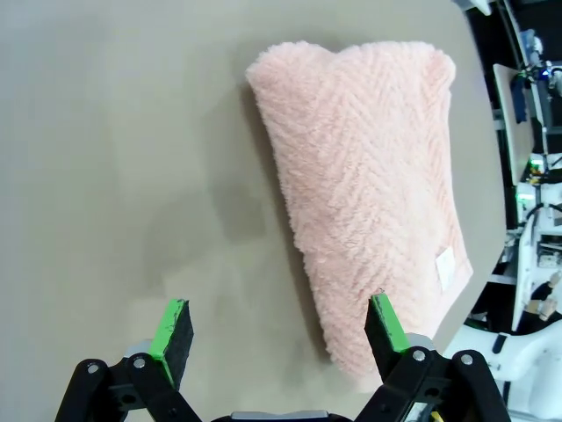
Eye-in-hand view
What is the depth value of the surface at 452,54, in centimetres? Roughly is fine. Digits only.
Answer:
45
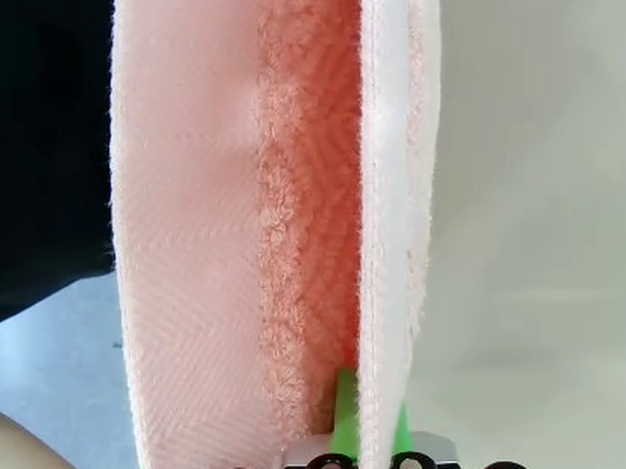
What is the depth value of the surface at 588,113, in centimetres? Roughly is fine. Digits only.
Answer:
42
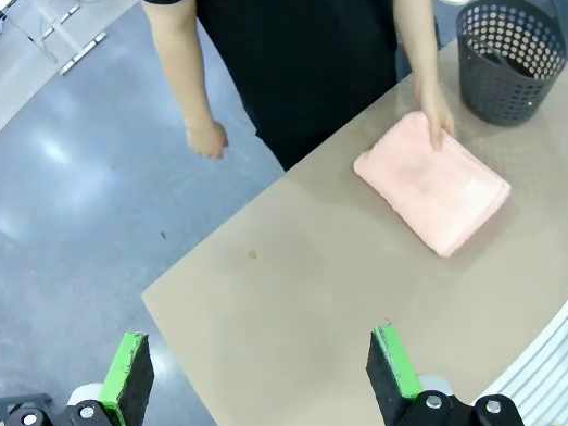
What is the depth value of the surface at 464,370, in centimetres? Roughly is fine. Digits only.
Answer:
62
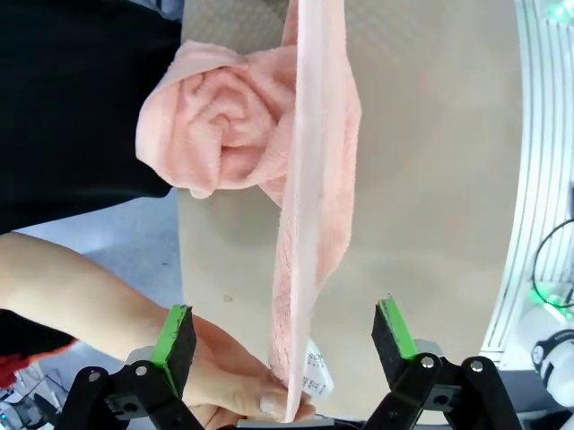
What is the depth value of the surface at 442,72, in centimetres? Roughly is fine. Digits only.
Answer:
43
